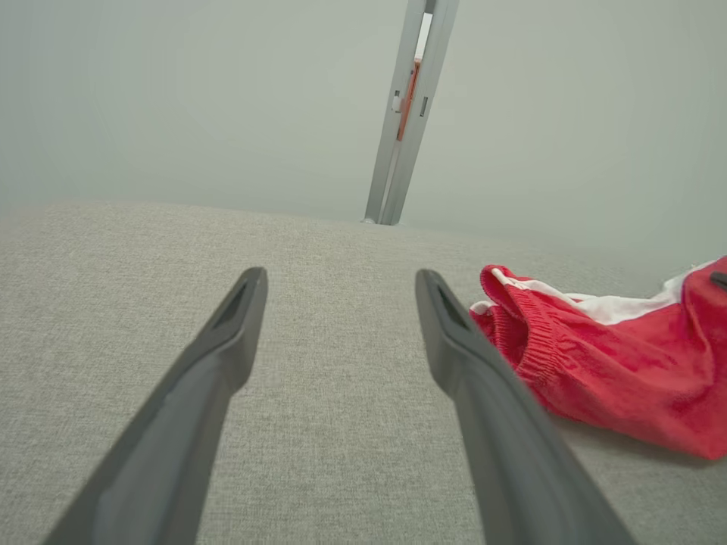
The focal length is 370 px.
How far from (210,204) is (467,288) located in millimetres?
576

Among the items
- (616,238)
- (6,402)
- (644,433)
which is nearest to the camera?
(6,402)

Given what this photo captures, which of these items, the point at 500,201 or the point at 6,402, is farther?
the point at 500,201

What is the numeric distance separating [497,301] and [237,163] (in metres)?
0.592

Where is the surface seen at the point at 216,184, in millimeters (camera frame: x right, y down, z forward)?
(-298, -180, 719)

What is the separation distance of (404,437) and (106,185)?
29.89 inches

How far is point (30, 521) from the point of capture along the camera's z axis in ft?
0.490

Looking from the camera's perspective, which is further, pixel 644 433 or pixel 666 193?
pixel 666 193

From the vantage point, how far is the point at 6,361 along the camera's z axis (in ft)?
0.673

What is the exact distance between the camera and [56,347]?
221mm

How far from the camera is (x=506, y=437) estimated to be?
2.61 inches

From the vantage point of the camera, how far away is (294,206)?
770 mm

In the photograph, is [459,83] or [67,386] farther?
[459,83]

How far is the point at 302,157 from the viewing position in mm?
719

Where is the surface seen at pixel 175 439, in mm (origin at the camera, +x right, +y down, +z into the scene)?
(-31, 28, 60)

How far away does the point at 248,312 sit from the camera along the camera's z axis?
8.7 cm

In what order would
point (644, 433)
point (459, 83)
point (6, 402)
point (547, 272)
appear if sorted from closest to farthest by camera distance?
point (6, 402) → point (644, 433) → point (547, 272) → point (459, 83)

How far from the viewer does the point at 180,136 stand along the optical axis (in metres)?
0.661

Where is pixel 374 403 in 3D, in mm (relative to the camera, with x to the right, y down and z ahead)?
(7, 83, 239)

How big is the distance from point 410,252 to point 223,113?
18.69 inches

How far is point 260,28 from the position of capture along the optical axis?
0.592 metres

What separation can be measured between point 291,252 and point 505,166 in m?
0.590

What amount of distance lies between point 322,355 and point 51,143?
28.93 inches
